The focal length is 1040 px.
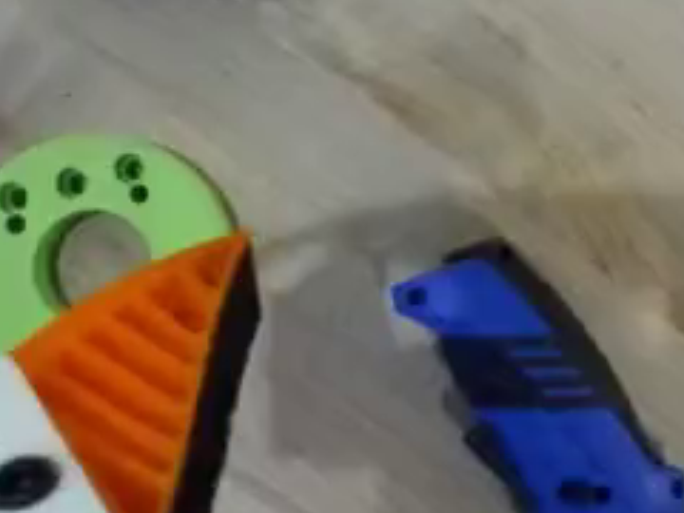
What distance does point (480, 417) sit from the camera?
348 mm

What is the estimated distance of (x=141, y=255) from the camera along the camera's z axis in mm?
374

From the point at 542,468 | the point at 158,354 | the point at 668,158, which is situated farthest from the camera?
the point at 668,158

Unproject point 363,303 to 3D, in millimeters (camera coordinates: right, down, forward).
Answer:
(8, 17, 376)

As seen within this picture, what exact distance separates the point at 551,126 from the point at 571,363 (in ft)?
0.294

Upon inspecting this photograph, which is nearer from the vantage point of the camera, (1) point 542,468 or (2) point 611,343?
(1) point 542,468

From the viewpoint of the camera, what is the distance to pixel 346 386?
37.7 centimetres

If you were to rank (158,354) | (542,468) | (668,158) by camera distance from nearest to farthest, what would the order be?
(158,354) → (542,468) → (668,158)

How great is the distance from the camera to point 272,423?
1.239ft

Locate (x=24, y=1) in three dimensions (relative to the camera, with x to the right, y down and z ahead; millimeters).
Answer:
(-109, -89, 376)

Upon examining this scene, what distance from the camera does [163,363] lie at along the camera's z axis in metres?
0.154

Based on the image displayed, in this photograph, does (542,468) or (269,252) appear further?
(269,252)

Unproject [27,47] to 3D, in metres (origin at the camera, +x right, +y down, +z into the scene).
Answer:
(-0.108, -0.073, 0.377)

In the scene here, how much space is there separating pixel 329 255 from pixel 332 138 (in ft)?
0.137

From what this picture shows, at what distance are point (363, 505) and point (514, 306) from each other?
3.72 inches

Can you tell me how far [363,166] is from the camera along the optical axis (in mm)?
376

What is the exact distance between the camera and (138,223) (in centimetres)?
35.8

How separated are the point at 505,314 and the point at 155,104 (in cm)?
14.4

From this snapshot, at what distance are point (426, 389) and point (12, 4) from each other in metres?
0.197

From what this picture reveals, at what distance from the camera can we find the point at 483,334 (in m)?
0.342

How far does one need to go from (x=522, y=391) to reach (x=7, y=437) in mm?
231

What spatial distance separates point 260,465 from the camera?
1.240 feet

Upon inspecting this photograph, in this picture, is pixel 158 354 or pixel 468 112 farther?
pixel 468 112
